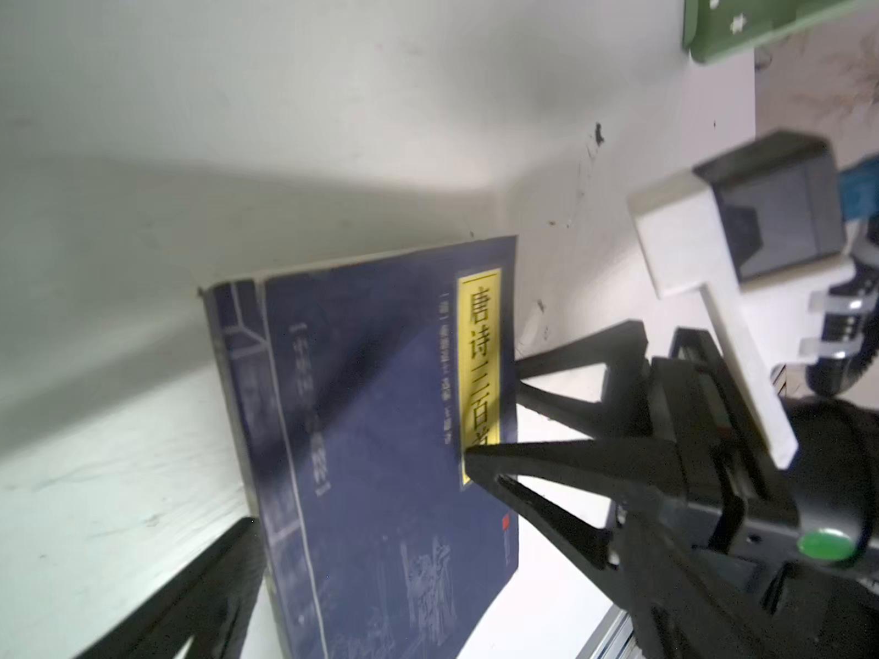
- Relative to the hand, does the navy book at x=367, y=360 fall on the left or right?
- Left
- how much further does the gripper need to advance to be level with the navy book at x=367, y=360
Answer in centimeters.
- 4.9 centimeters
